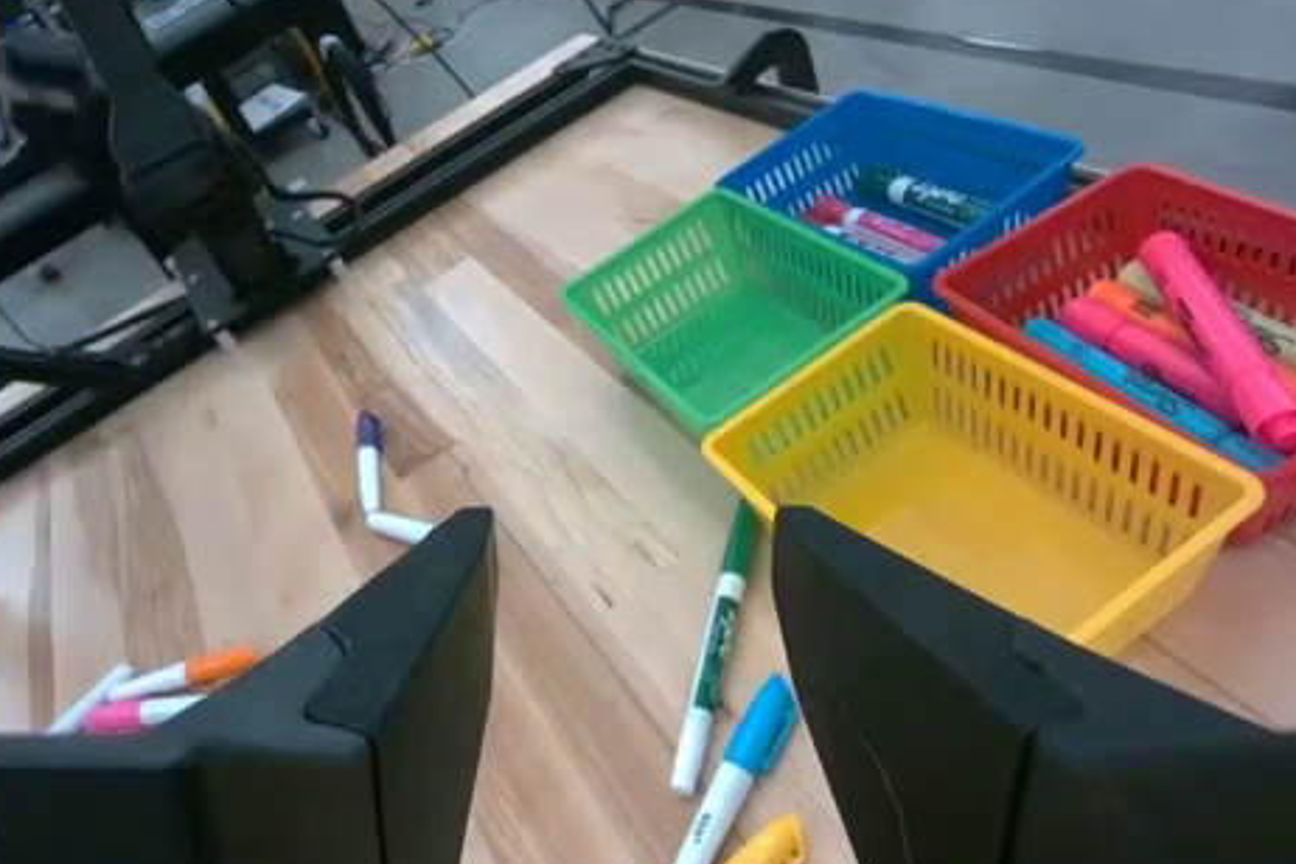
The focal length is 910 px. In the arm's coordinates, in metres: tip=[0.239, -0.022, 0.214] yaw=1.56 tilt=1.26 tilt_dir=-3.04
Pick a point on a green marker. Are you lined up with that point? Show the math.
Green marker: pixel (741, 548)
Spot straight below the gripper: below the image
Error right in the image ≈ -0.004 m
Error up in the image ≈ 0.179 m
Image right, in the arm's axes = (cos(yaw), sin(yaw)) = (cos(1.56), sin(1.56)) = (0.011, 1.000)
Image up, in the arm's axes = (-sin(yaw), cos(yaw)) = (-1.000, 0.011)
Move = error right × image right + error up × image up = -0.004 × (0.011, 1.000) + 0.179 × (-1.000, 0.011) = (-0.179, -0.002) m
Goal = tip + move = (0.239, -0.022) + (-0.179, -0.002) = (0.060, -0.024) m
Length of the move = √((-0.179)² + (-0.002)²) = 0.179 m
Lined up (within 0.02 m)? 0.179 ≥ 0.02, so no
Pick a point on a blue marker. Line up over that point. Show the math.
Blue marker: pixel (1044, 335)
Spot straight below the gripper: below the image
Error right in the image ≈ 0.143 m
Error up in the image ≈ 0.242 m
Image right, in the arm's axes = (cos(yaw), sin(yaw)) = (cos(1.56), sin(1.56)) = (0.011, 1.000)
Image up, in the arm's axes = (-sin(yaw), cos(yaw)) = (-1.000, 0.011)
Move = error right × image right + error up × image up = 0.143 × (0.011, 1.000) + 0.242 × (-1.000, 0.011) = (-0.240, 0.146) m
Goal = tip + move = (0.239, -0.022) + (-0.240, 0.146) = (-0.001, 0.124) m
Length of the move = √((-0.240)² + 0.146²) = 0.281 m
Already lined up (within 0.02 m)? 0.281 ≥ 0.02, so no
